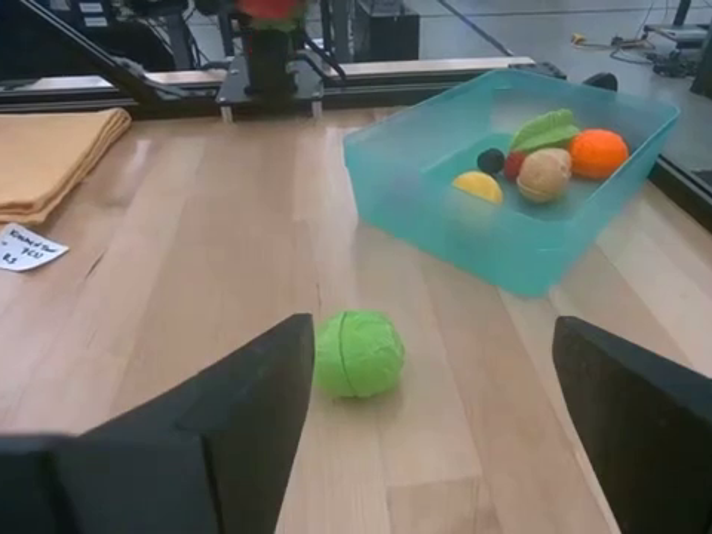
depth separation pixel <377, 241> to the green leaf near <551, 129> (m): 0.066
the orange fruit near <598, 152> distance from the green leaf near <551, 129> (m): 0.051
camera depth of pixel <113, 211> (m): 0.429
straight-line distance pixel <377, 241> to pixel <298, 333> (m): 0.293
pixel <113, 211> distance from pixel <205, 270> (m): 0.129
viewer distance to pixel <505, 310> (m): 0.315
